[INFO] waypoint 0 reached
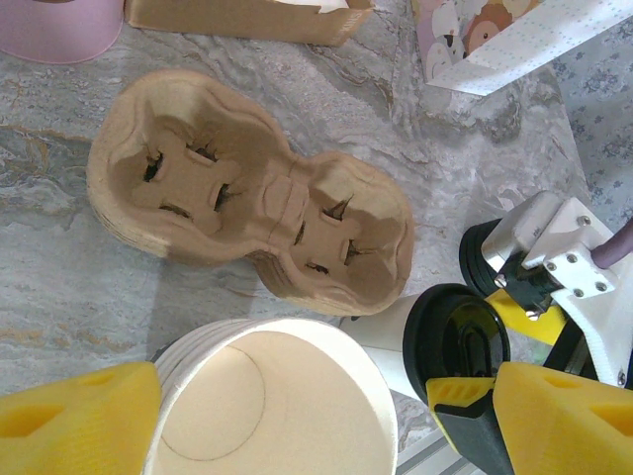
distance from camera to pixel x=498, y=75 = 464 mm
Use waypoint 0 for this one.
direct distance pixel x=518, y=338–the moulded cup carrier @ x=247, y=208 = 392 mm
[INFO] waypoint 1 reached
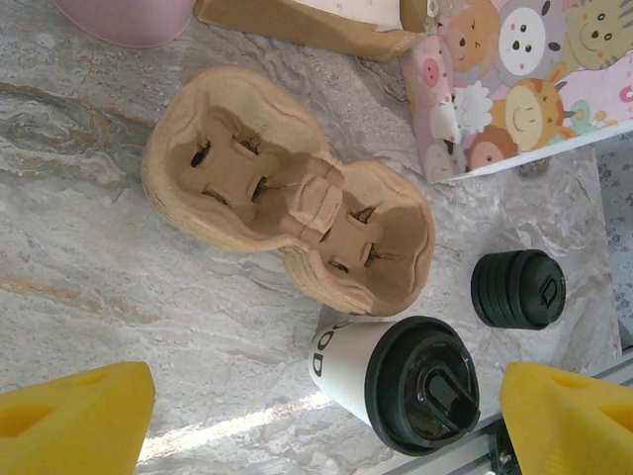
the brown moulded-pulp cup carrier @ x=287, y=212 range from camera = 257 mm
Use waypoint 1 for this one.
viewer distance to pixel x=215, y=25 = 324 mm
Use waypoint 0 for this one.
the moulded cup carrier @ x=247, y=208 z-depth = 243 mm
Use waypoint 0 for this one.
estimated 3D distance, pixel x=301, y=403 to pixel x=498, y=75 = 446 mm
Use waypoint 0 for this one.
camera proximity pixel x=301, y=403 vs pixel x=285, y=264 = pixel x=301, y=403
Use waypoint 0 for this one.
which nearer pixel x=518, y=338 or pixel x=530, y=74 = pixel x=518, y=338
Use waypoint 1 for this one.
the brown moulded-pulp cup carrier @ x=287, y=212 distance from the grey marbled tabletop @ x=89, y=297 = 146 mm
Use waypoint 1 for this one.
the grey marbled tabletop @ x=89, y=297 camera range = 260 mm
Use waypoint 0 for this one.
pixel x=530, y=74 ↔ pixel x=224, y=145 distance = 546 mm
